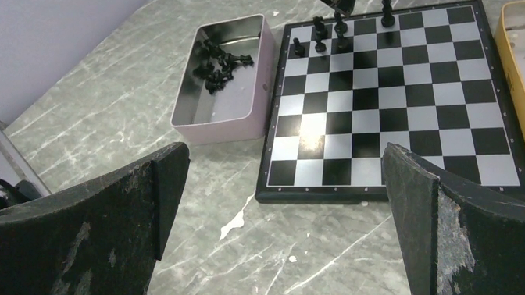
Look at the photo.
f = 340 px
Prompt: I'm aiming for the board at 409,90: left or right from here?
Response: Right, I think.

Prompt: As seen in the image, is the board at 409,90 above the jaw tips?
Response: Yes.

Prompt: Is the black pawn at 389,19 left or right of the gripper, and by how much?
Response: Approximately 13.2 cm to the right.

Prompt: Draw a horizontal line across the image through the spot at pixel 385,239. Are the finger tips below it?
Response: No.

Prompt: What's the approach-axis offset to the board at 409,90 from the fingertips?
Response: About 19.9 cm along the axis.

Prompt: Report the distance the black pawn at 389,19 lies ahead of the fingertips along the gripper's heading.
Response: About 31.6 cm, forward only.

